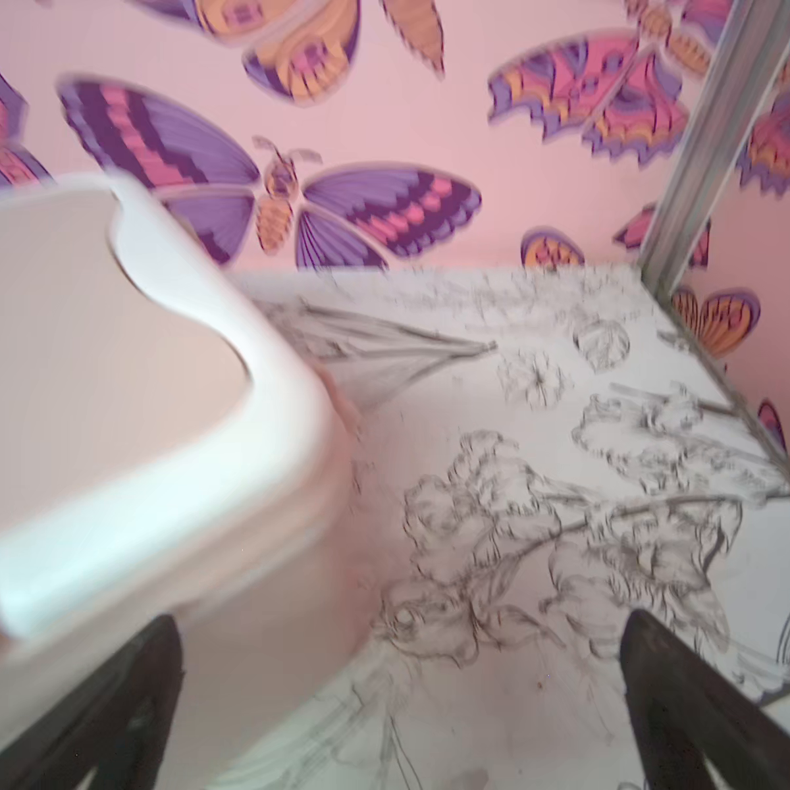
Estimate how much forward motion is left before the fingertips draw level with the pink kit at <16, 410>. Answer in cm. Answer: Roughly 3.2 centimeters
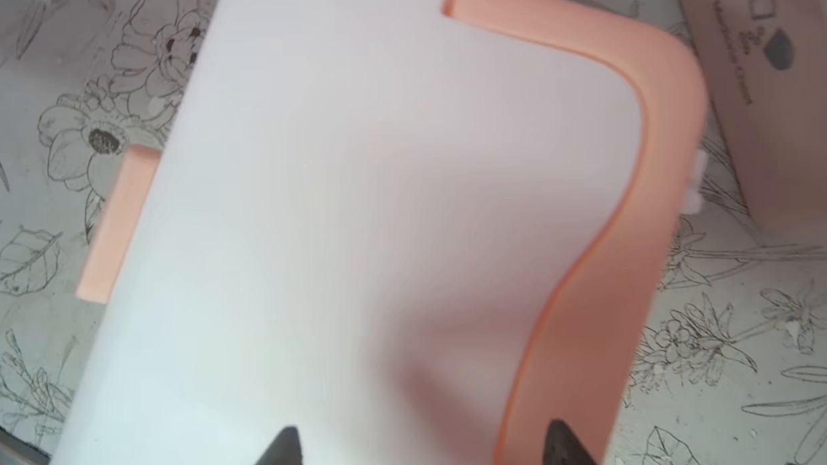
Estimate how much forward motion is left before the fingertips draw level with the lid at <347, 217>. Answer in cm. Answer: Roughly 5.3 centimeters
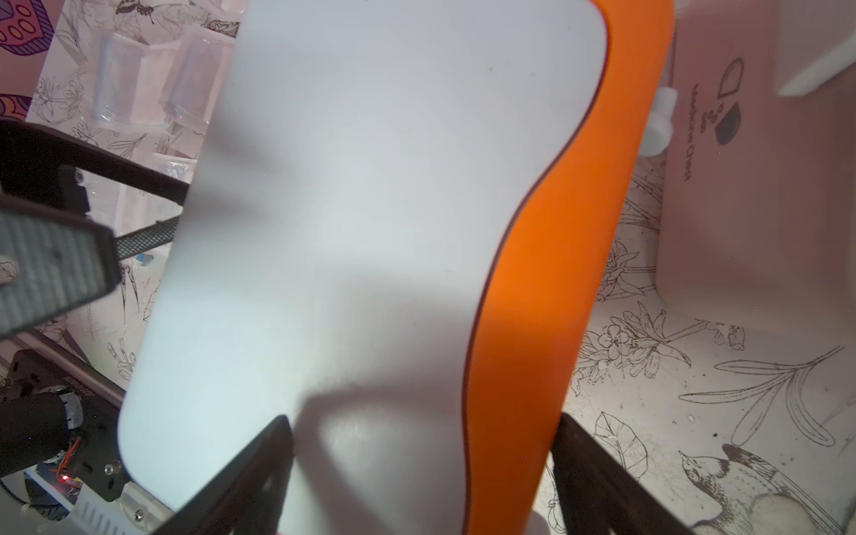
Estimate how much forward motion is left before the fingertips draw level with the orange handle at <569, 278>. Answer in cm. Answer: Roughly 0.7 centimeters
